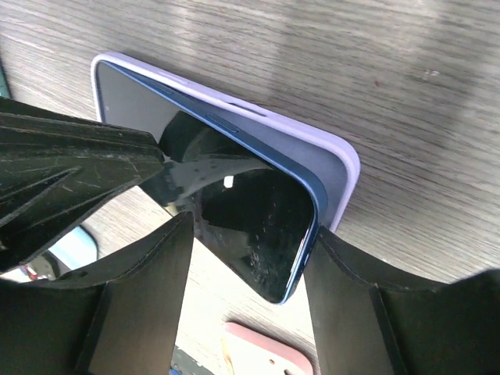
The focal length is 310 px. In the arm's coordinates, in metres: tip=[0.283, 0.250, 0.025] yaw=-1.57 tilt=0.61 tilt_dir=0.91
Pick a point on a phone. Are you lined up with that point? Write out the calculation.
Phone: at (252, 199)
Spot straight below the gripper: (245, 224)
Gap right in the picture: about 0.010 m
Gap up in the picture: about 0.023 m
Picture right, in the arm's axes = (cos(yaw), sin(yaw)) = (cos(-1.57), sin(-1.57)) = (0.001, -1.000)
Picture up, in the arm's axes = (-sin(yaw), cos(yaw)) = (1.000, 0.001)
Move = gap right * picture right + gap up * picture up = 0.010 * (0.001, -1.000) + 0.023 * (1.000, 0.001) = (0.023, -0.010) m
New position = tip + move = (0.283, 0.250) + (0.023, -0.010) = (0.306, 0.240) m
Length of the move = sqrt(0.023^2 + (-0.010)^2) = 0.025 m
Lined up (within 0.02 m)? 0.025 >= 0.02, so no
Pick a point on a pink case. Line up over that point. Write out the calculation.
Pink case: at (322, 151)
Spot straight below the gripper: (245, 224)
Gap right in the picture: about 0.032 m
Gap up in the picture: about 0.044 m
Picture right, in the arm's axes = (cos(yaw), sin(yaw)) = (cos(-1.57), sin(-1.57)) = (0.001, -1.000)
Picture up, in the arm's axes = (-sin(yaw), cos(yaw)) = (1.000, 0.001)
Move = gap right * picture right + gap up * picture up = 0.032 * (0.001, -1.000) + 0.044 * (1.000, 0.001) = (0.044, -0.032) m
New position = tip + move = (0.283, 0.250) + (0.044, -0.032) = (0.327, 0.218) m
Length of the move = sqrt(0.044^2 + (-0.032)^2) = 0.054 m
Lined up to begin with (within 0.02 m)? 0.054 >= 0.02, so no
